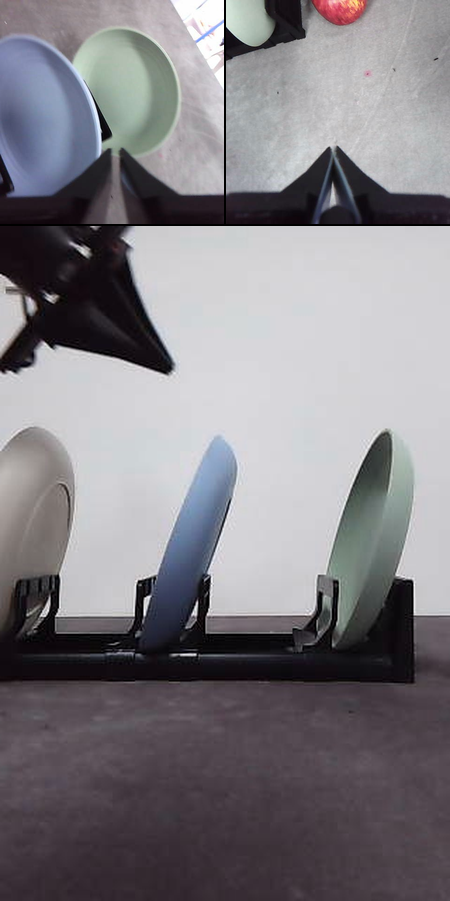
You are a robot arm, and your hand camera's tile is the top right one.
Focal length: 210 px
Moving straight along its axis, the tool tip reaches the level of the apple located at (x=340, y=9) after 19cm.
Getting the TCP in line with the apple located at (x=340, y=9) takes 1cm right and 10cm up.
